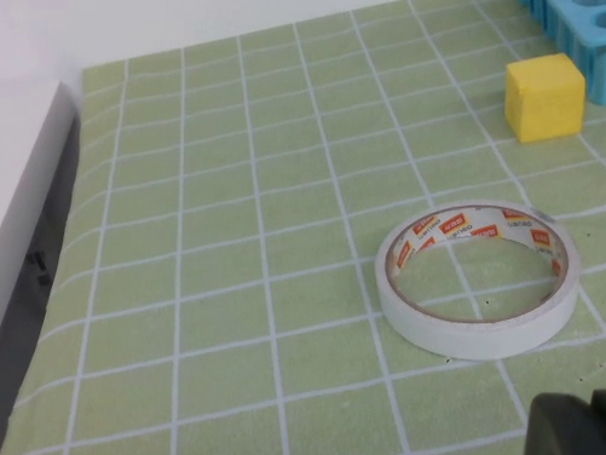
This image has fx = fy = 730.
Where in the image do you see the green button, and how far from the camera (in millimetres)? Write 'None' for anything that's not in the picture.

None

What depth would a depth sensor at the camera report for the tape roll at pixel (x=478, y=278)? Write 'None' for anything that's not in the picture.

376 millimetres.

